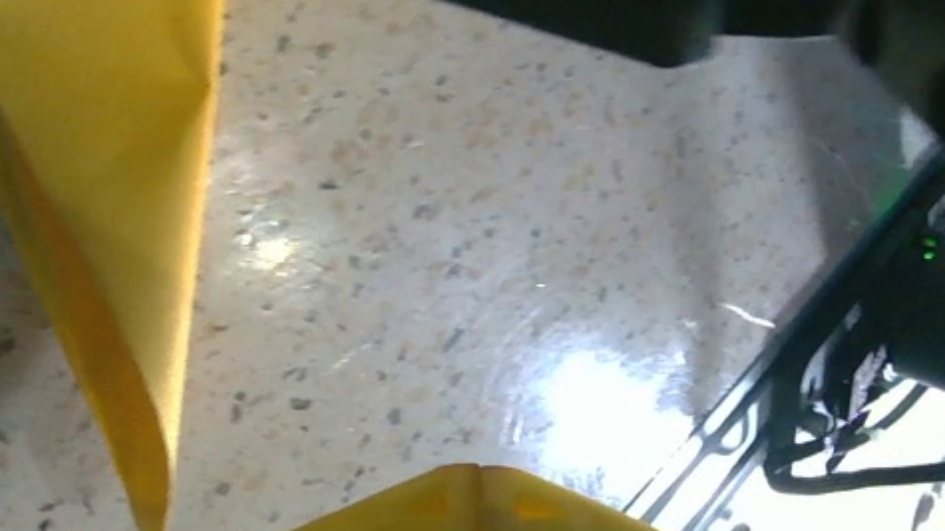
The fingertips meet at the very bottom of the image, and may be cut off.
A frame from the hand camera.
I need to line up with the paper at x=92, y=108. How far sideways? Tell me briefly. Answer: 4.4 cm left.
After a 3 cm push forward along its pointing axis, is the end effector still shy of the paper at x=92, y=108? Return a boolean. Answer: false
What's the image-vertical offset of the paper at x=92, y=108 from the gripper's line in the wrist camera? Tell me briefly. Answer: Just 4.5 cm up.
